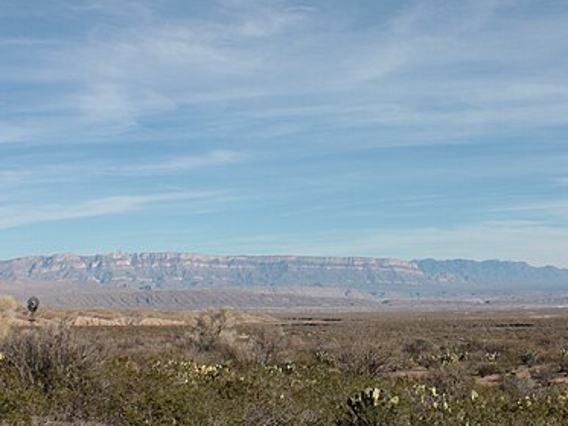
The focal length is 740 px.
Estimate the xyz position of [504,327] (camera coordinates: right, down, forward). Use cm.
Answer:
(2071, 1079, 6772)

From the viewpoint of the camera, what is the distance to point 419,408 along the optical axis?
1024 cm

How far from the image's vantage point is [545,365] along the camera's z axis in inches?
1013

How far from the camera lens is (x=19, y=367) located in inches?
594

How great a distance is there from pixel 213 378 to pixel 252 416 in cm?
484

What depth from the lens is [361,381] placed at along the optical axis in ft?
46.0

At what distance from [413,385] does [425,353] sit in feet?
61.0

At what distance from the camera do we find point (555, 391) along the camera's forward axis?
1568 cm

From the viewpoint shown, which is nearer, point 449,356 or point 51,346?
point 51,346

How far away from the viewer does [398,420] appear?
30.9 feet

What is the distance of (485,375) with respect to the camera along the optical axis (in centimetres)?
2420

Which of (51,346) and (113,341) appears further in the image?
(113,341)

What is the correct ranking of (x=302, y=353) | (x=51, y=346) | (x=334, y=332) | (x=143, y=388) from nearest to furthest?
(x=143, y=388) → (x=51, y=346) → (x=302, y=353) → (x=334, y=332)

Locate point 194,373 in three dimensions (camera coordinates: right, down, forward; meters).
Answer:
(-1.77, 3.26, 15.64)

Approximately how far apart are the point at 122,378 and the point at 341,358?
35.6 ft

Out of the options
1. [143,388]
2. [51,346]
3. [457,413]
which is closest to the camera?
[457,413]

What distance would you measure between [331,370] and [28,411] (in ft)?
25.6

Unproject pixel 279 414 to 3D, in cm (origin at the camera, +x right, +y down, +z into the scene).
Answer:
(-2, 264, 996)

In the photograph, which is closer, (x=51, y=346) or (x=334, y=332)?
(x=51, y=346)

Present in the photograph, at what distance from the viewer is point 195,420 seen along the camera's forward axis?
985 centimetres

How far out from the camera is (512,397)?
1392cm

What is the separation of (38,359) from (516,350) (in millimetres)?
22101

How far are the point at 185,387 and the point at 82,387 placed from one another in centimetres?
205
